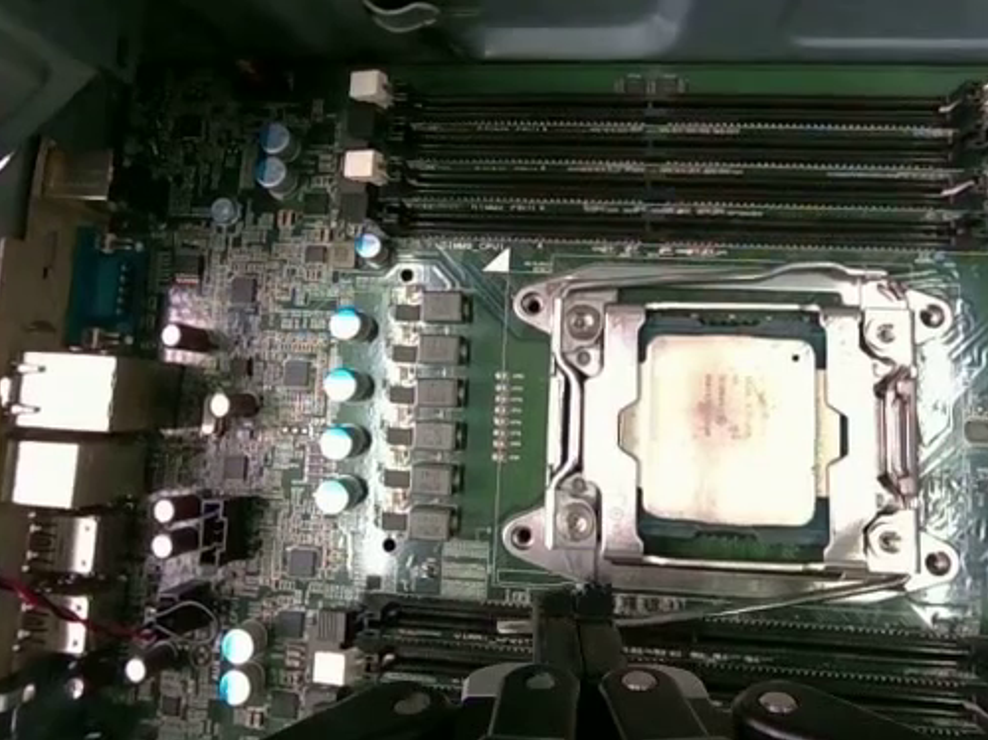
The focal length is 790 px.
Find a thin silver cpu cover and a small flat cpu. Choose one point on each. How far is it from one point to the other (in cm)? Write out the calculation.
Thin silver cpu cover: at (884, 436), depth ~ 17.5 cm
Small flat cpu: at (733, 432), depth ~ 17.7 cm
Offset in the image plane ~ 3.3 cm
Depth offset = 17.7 - 17.5 = 0.2 cm
Straight-line distance = sqrt(offset in the image plane**2 + depth offset**2) = sqrt(3.3**2 + 0.2**2) = 3.3 cm
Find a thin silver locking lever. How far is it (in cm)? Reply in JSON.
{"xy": [794, 602], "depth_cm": 17.6}
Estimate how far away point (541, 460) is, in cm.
18.8
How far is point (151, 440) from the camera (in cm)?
19.9
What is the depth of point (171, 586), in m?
0.193
